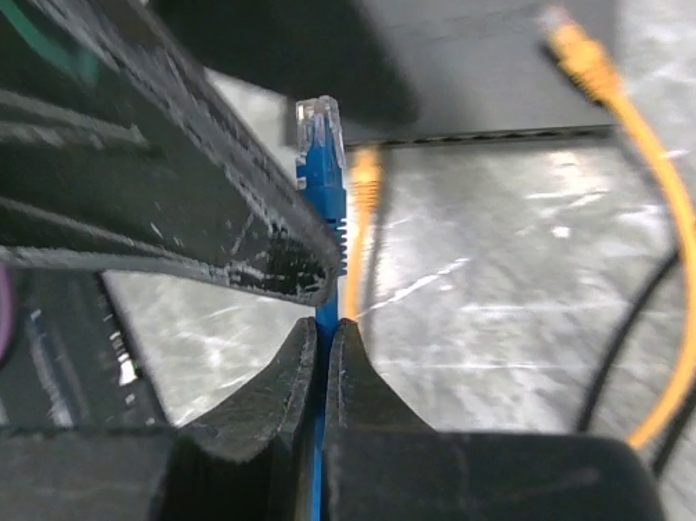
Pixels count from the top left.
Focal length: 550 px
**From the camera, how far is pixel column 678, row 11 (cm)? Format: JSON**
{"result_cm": 24.2}

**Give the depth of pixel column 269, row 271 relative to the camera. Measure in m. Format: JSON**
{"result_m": 0.090}

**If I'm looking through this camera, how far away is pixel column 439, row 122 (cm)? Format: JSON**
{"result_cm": 25.4}

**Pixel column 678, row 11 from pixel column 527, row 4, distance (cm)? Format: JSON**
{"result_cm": 6.8}

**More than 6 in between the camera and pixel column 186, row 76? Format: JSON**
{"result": false}

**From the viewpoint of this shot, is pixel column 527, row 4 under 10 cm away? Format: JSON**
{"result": false}

